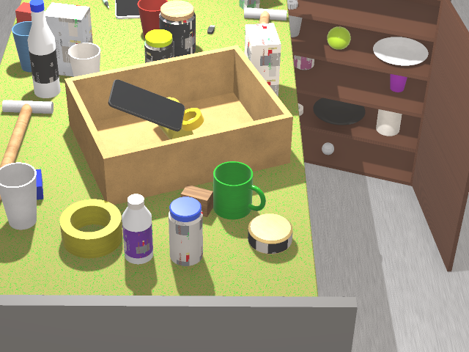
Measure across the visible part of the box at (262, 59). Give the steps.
Actual size ≈ 6.7 cm
Edge pixels: (249, 59), (279, 59)
Size in pixels = 279 - 249 = 30 px
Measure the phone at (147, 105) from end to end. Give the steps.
Actual size ≈ 15.9 cm
Edge pixels: (110, 91), (182, 118)
Size in pixels = √((182 - 110)² + (118 - 91)²) = 77 px
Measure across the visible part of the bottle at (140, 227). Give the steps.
Actual size ≈ 5.3 cm
Edge pixels: (122, 229), (151, 227)
Size in pixels = √((151 - 122)² + (229 - 227)²) = 29 px
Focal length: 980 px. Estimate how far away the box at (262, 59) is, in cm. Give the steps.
Depth = focal length × actual size / size in pixels = 980 × 6.7 / 30 = 218.9 cm
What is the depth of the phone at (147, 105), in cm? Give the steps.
Depth = focal length × actual size / size in pixels = 980 × 15.9 / 77 = 202.4 cm
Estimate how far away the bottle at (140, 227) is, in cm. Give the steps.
Depth = focal length × actual size / size in pixels = 980 × 5.3 / 29 = 179.1 cm
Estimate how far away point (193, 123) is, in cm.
202.5
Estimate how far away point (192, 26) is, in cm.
234.2
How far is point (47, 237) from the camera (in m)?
1.874
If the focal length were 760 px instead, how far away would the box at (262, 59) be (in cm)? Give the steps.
Depth = focal length × actual size / size in pixels = 760 × 6.7 / 30 = 169.7 cm
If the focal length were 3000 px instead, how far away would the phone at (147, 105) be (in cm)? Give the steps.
Depth = focal length × actual size / size in pixels = 3000 × 15.9 / 77 = 619.5 cm
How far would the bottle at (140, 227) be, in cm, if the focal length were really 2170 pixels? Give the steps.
Depth = focal length × actual size / size in pixels = 2170 × 5.3 / 29 = 396.6 cm
